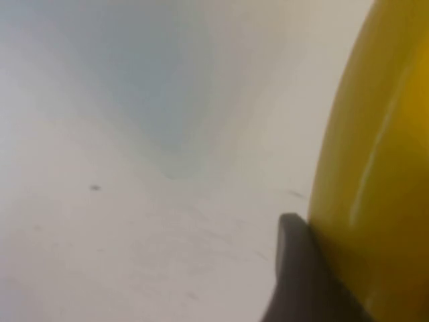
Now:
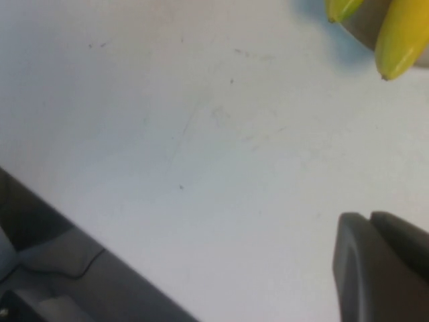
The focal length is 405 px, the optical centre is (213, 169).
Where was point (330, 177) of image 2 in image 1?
out of view
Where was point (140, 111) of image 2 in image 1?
out of view
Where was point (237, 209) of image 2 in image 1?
out of view
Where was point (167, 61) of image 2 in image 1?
out of view
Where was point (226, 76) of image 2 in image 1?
out of view
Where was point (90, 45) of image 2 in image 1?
out of view
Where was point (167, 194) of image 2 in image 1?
out of view
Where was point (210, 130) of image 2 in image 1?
out of view
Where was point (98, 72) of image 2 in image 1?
out of view
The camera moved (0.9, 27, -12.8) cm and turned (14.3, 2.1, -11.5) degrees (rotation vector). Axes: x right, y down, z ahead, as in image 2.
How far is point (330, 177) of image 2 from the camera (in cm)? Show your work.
In image 1: out of view, so can't triangulate
Depth by eye ~ 31.3 cm
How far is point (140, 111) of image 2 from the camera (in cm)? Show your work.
In image 1: out of view, so can't triangulate
Depth by eye ~ 34.4 cm
